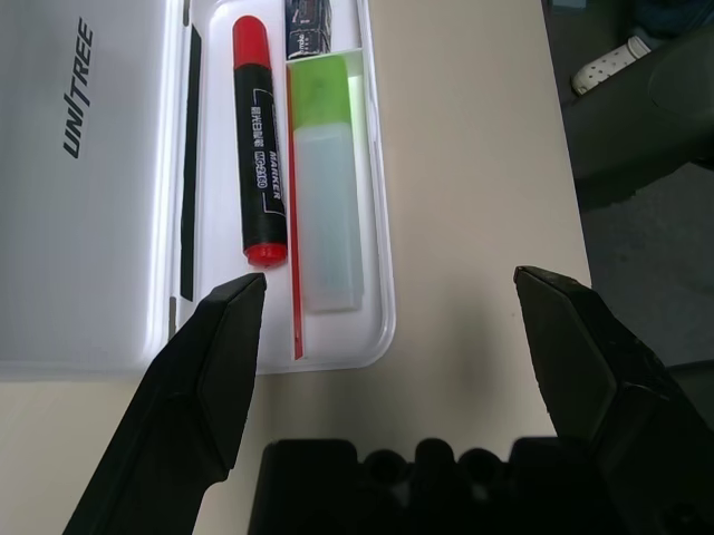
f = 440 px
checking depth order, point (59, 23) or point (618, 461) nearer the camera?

Point (618, 461).

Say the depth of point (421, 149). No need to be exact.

8 inches.

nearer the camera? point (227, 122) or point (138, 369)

Point (138, 369).

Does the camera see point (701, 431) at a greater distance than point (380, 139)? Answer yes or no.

No.

